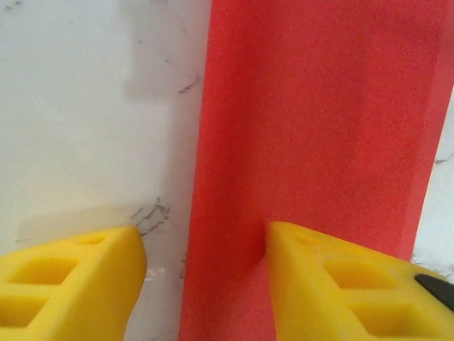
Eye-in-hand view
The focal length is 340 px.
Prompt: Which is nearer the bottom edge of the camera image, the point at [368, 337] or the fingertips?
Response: the point at [368, 337]

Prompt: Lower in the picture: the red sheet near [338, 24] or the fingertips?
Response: the fingertips

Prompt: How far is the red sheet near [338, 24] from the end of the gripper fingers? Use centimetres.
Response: 7.4

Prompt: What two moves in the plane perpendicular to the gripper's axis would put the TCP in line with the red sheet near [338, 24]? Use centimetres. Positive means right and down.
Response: 4.0, -5.3

